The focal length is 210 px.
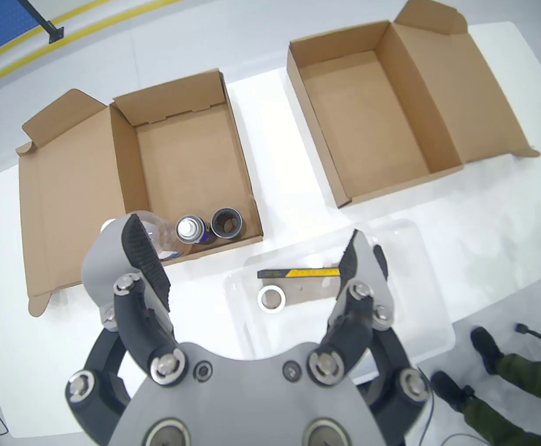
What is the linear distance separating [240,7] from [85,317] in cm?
208.9

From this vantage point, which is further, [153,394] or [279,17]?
[279,17]

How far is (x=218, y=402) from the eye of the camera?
0.05 meters

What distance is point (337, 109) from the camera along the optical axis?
43.6cm

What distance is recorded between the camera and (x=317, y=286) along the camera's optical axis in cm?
39.1

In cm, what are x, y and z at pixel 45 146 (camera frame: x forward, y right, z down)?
(38.2, -47.4, -16.2)

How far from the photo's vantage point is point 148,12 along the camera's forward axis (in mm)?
1427

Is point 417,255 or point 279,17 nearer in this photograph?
point 417,255

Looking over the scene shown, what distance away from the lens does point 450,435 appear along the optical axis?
1006 millimetres

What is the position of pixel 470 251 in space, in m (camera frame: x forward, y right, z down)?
(0.411, 0.389, 0.056)

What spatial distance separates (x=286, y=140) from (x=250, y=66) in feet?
4.27

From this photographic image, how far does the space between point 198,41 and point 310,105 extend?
62.72 inches

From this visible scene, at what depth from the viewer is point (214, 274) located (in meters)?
0.39

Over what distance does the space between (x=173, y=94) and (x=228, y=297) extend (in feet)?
1.31

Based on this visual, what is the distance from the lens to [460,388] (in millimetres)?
1039

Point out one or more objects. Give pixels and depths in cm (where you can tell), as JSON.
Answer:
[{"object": "black cylinder", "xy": [227, 222], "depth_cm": 36.2}, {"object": "spray can", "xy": [191, 231], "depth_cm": 29.0}, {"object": "clear tray", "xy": [428, 324]}, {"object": "white ring", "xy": [273, 298]}, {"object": "clear bottle", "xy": [159, 236]}]

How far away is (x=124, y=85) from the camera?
4.371 ft
